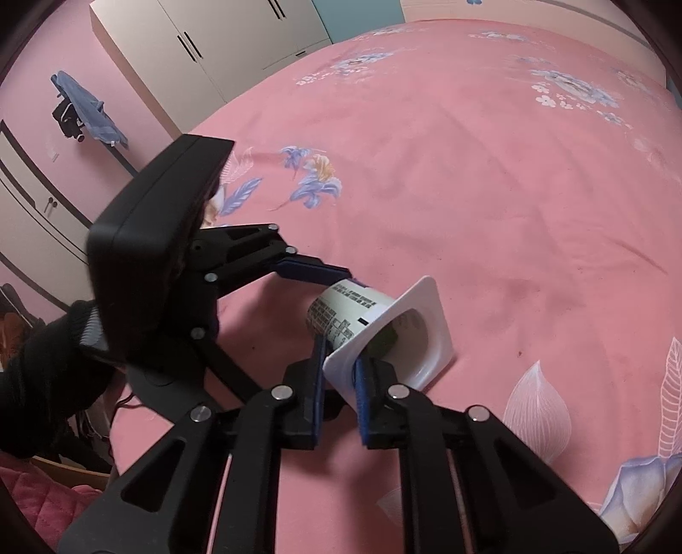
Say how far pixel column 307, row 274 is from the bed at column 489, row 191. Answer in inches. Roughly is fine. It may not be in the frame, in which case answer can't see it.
Roughly 7 in in a straight line.
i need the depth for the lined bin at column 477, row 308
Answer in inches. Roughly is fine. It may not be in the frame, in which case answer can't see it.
can't see it
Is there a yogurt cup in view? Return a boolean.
True
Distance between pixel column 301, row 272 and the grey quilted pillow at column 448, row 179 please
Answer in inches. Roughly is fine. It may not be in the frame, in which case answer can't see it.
can't see it
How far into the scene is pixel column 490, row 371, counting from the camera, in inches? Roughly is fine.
5 in.
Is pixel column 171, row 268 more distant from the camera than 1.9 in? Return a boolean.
True
